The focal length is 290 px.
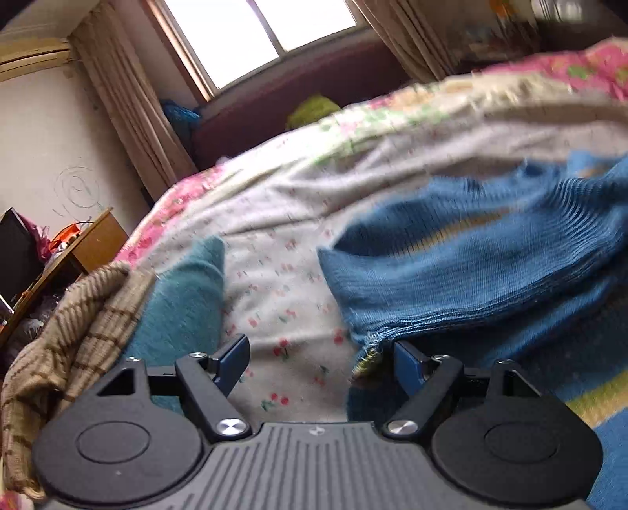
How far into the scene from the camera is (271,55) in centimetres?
177.1

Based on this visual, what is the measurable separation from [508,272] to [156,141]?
7.483 feet

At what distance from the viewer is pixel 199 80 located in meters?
1.815

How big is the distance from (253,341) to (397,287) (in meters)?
0.115

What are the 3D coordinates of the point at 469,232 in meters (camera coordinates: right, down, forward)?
(0.112, -0.029, 0.193)

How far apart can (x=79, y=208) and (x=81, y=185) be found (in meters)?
0.176

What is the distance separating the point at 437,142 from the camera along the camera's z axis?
1.297ft

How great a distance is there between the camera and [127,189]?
6.108 ft

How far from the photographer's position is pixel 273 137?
1866 mm

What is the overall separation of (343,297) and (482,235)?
0.108 meters

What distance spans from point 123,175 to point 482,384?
97.67 inches

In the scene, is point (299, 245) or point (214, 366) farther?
point (299, 245)

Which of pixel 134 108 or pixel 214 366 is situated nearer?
pixel 214 366

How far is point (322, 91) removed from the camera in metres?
1.681

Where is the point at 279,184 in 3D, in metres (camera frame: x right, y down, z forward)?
(-0.064, -0.150, 0.485)

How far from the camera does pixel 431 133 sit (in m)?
0.415

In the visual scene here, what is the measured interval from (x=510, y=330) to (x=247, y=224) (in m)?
0.345

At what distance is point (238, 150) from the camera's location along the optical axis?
192.7cm

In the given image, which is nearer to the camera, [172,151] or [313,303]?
[313,303]

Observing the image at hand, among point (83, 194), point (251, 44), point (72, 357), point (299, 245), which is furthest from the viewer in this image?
point (251, 44)

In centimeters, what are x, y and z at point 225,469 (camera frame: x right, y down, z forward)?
(-1.8, 3.9, 4.6)

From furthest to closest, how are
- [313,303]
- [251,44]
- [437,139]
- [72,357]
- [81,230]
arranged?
[251,44] > [81,230] > [437,139] > [313,303] > [72,357]

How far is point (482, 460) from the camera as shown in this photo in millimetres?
43
